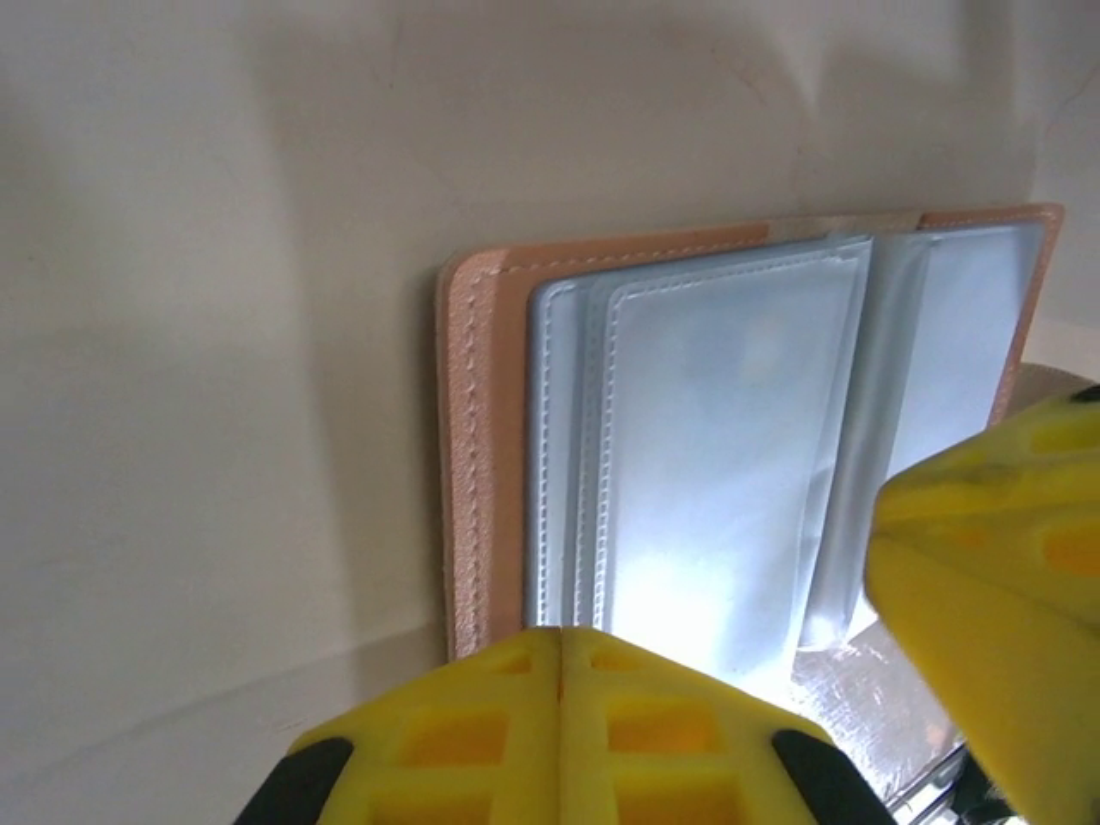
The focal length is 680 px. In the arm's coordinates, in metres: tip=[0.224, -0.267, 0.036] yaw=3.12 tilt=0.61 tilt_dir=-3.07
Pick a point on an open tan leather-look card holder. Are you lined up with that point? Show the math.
Open tan leather-look card holder: pixel (488, 447)
Spot straight below the gripper: (510, 609)
Gap right in the picture ≈ -0.003 m
Gap up in the picture ≈ 0.028 m
Picture right, in the arm's axes = (cos(yaw), sin(yaw)) = (cos(3.12), sin(3.12)) = (-1.000, 0.022)
Picture up, in the arm's axes = (-sin(yaw), cos(yaw)) = (-0.022, -1.000)
Move = gap right * picture right + gap up * picture up = -0.003 * (-1.000, 0.022) + 0.028 * (-0.022, -1.000) = (0.002, -0.028) m
New position = tip + move = (0.224, -0.267) + (0.002, -0.028) = (0.226, -0.295) m
Distance to move = sqrt(0.002^2 + (-0.028)^2) = 0.028 m
Lined up (within 0.02 m)? 0.028 >= 0.02, so no
